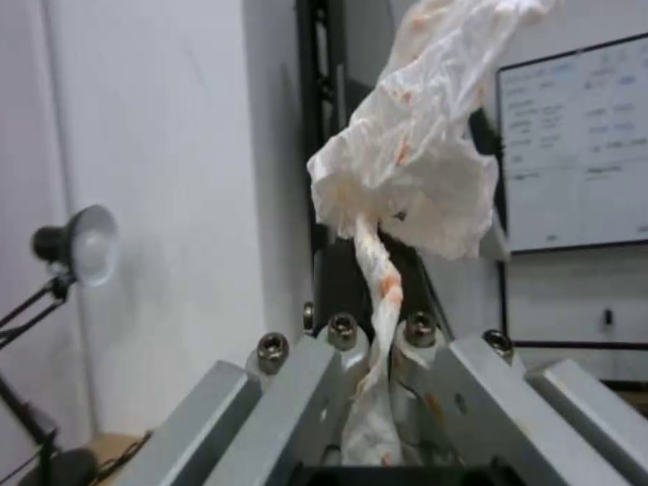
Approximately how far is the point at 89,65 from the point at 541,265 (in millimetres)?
2897

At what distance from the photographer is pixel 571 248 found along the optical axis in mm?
2461

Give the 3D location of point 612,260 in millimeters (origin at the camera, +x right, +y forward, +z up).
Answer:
(2098, 2483, -96)

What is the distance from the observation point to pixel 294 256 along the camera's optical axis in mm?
896

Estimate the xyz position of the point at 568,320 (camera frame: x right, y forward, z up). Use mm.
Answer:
(1869, 2623, -446)

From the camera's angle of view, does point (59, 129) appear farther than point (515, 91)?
No

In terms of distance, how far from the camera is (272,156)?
801mm

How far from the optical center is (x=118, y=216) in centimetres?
83.3

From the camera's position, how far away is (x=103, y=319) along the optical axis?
88.2 cm

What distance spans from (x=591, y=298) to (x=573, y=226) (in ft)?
1.660

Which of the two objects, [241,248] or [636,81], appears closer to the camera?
[241,248]

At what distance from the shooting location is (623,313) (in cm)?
250.5

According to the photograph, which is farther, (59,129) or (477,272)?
(477,272)

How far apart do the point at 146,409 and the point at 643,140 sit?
2.947 m

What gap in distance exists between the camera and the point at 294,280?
89.5 centimetres

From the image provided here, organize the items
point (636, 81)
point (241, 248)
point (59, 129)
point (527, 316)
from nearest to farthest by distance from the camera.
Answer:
1. point (241, 248)
2. point (59, 129)
3. point (636, 81)
4. point (527, 316)

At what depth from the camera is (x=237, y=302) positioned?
752 millimetres

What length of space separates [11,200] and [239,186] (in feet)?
2.197

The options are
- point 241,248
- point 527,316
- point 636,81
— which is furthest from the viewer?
point 527,316

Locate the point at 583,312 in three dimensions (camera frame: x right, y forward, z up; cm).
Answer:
(195.8, 258.6, -39.6)

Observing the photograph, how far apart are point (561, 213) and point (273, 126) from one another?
2389 mm

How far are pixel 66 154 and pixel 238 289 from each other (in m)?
0.530

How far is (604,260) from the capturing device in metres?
2.497
